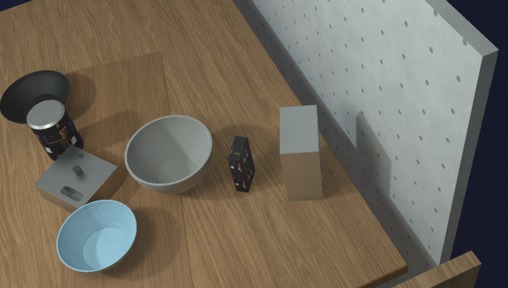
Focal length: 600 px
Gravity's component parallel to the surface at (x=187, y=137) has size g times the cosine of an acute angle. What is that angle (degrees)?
29°.
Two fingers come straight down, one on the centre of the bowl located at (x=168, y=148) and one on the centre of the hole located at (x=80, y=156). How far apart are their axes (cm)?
18.5cm.
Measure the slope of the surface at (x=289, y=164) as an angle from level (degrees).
90°.
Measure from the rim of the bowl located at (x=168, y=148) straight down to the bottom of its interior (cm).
7.8cm.
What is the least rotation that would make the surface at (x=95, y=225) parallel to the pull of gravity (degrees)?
36°.
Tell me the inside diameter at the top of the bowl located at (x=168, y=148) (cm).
15.1cm.
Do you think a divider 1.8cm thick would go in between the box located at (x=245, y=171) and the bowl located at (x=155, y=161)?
Yes.
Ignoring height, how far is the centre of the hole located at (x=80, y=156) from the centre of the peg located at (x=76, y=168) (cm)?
4.0cm.
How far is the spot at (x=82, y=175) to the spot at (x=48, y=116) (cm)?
13.1cm.
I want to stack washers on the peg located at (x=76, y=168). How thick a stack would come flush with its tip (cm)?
1.6cm.
